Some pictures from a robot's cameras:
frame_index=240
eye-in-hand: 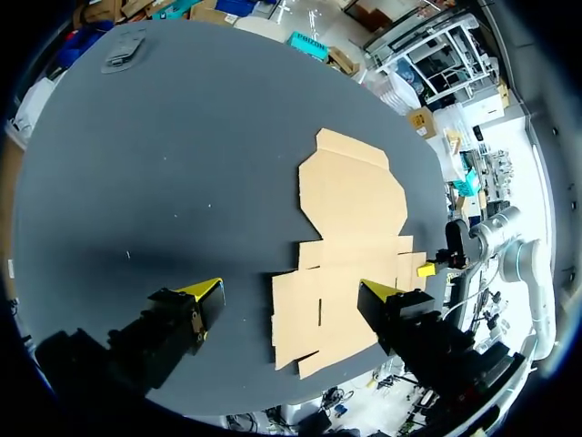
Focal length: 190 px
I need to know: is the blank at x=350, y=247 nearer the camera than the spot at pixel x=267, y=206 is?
no

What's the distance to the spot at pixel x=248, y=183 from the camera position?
Roughly 0.226m from the viewpoint.

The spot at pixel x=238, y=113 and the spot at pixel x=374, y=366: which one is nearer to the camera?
The spot at pixel x=238, y=113, by the look of it.

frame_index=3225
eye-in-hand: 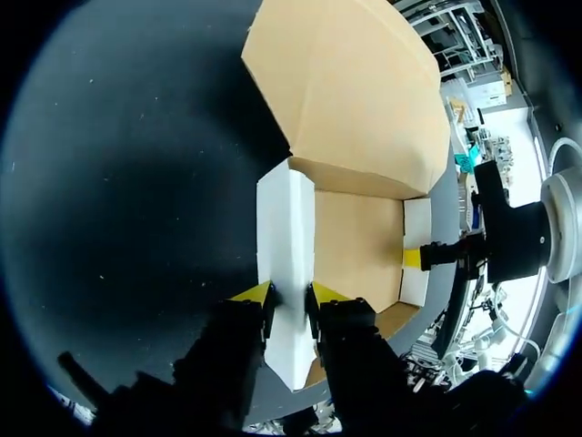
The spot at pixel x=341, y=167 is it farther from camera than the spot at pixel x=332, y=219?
no

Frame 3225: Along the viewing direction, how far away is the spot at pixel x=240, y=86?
0.115m, roughly.

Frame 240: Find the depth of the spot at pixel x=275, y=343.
The depth is 0.194m.

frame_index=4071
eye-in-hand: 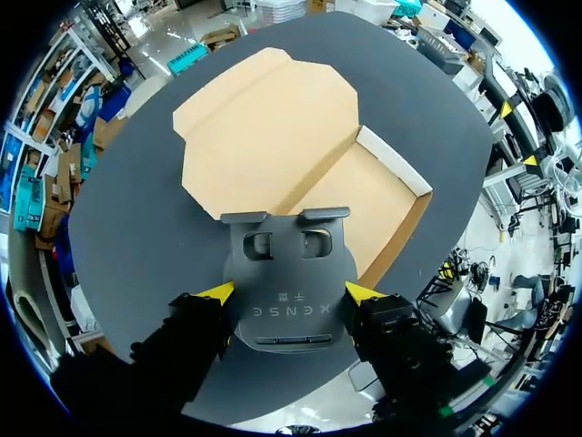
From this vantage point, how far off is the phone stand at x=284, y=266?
0.087m.

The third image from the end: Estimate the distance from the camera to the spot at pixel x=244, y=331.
Looks like 0.195m.

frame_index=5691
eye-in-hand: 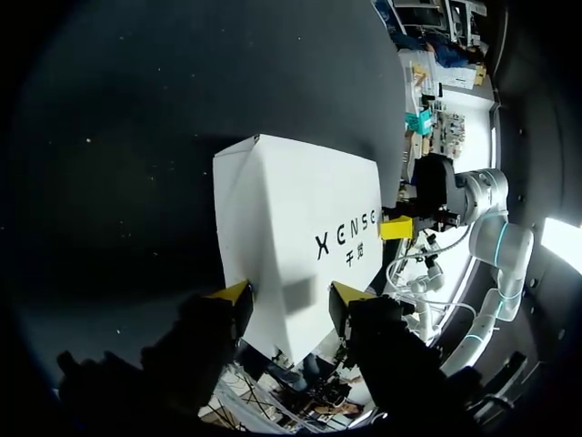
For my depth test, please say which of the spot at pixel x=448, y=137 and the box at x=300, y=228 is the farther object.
I think the spot at pixel x=448, y=137.

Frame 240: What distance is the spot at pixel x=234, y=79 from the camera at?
It's about 0.232m away.

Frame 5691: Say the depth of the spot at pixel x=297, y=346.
Somewhere near 0.099m.

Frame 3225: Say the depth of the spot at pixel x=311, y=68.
0.076m, roughly.

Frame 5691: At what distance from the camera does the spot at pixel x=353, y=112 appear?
It's 0.227m away.

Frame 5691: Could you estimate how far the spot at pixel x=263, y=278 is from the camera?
Somewhere near 0.097m.

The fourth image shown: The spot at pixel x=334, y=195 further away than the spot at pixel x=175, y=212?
yes

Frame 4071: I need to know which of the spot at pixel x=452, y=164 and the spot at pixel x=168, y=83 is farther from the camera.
The spot at pixel x=168, y=83, it's more distant.

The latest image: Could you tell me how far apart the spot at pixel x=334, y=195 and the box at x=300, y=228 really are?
They're about 0.042m apart.

